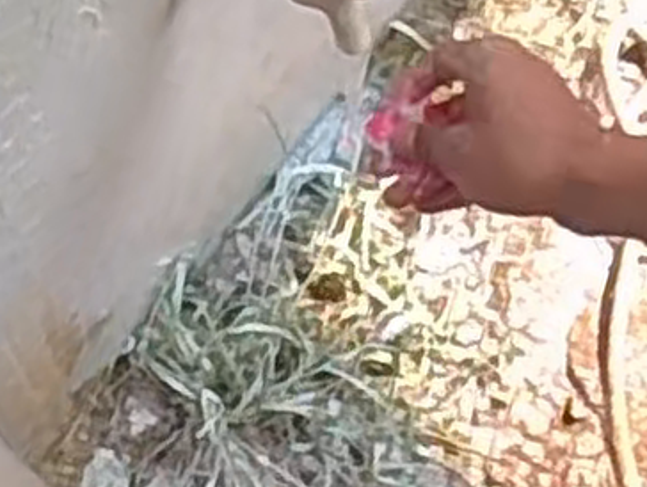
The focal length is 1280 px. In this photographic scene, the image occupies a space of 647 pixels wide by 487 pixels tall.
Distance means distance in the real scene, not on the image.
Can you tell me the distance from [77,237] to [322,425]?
1.432 ft

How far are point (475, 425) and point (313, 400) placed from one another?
174mm

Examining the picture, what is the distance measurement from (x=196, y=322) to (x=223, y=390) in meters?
0.08

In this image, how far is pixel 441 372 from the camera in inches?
49.66

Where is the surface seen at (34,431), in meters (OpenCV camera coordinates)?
(-0.243, 0.157, 1.062)

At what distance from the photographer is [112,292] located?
101.8cm

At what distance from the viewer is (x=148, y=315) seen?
45.42 inches

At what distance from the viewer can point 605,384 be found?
1310mm

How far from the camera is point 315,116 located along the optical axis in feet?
4.19

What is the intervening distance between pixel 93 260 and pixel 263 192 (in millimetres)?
412

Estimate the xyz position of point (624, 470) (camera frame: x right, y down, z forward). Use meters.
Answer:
(0.301, 0.227, 1.286)

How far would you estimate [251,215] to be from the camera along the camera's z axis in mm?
1285

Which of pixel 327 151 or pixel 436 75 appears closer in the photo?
pixel 436 75

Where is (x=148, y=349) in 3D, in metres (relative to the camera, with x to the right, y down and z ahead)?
(-0.159, 0.096, 1.158)

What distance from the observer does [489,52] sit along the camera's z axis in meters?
0.61

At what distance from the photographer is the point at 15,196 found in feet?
2.17

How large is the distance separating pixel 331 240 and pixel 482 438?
0.804ft

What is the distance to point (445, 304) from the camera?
1286mm

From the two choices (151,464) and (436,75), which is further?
(151,464)

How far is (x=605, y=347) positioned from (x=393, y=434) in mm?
249
